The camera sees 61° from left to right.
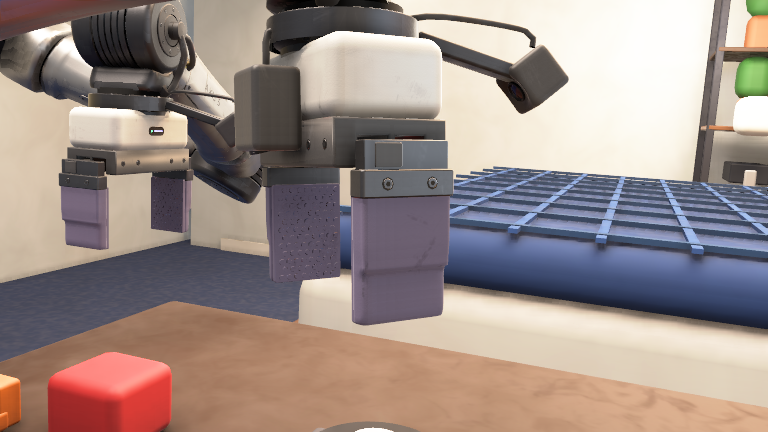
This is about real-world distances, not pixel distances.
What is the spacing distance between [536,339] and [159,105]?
2.457ft

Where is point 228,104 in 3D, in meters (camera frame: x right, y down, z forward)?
(-0.170, -0.122, 0.720)

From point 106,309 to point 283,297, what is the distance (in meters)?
0.955

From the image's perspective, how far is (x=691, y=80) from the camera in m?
3.799

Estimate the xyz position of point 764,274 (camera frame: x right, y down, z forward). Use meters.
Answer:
(0.562, 0.086, 0.971)

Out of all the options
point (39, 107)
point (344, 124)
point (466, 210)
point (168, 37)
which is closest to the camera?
point (344, 124)

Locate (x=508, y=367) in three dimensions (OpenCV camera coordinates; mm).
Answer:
(108, 131, 569)

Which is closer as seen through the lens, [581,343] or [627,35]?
[581,343]

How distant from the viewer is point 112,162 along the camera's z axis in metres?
0.538

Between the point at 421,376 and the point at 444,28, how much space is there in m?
3.994

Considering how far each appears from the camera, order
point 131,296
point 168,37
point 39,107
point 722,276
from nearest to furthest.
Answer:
point 168,37, point 722,276, point 131,296, point 39,107

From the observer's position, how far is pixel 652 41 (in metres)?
3.848

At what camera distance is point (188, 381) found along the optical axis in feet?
1.647

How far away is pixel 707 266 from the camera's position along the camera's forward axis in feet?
3.277

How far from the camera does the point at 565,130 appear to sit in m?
4.081

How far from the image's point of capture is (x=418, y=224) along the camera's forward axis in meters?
0.260

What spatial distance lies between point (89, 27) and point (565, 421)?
1.591 ft

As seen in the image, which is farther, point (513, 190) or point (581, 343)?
point (513, 190)

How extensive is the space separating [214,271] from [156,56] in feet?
13.030

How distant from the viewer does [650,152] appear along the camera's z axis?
3.921m

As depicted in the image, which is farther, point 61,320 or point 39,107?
point 39,107

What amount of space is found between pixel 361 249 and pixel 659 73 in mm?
4041

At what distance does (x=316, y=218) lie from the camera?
1.169 feet
